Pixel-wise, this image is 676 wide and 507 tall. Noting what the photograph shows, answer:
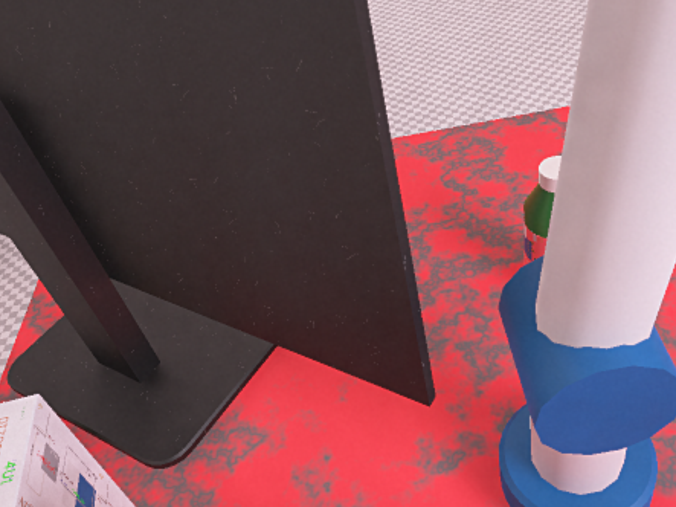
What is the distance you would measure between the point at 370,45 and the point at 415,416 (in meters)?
0.35

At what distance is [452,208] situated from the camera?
0.71m

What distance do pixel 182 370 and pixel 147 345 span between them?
0.119ft

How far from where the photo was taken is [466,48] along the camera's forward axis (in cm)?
246.2

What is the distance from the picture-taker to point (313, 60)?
0.894 ft

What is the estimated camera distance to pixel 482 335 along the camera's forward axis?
1.916 ft

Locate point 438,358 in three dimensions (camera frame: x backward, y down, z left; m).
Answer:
(-0.576, 0.088, -0.085)

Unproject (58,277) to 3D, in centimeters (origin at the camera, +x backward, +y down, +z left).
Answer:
(-53.5, 1.8, 20.9)

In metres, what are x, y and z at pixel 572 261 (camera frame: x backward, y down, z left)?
(-0.309, 0.004, -0.107)

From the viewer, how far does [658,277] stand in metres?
0.30

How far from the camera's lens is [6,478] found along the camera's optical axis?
1.013 ft

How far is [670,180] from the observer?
26.4 cm

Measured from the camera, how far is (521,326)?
0.38m

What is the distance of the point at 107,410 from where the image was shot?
1.954 feet

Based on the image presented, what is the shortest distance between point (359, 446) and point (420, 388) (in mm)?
151

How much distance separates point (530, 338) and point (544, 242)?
20.3 centimetres
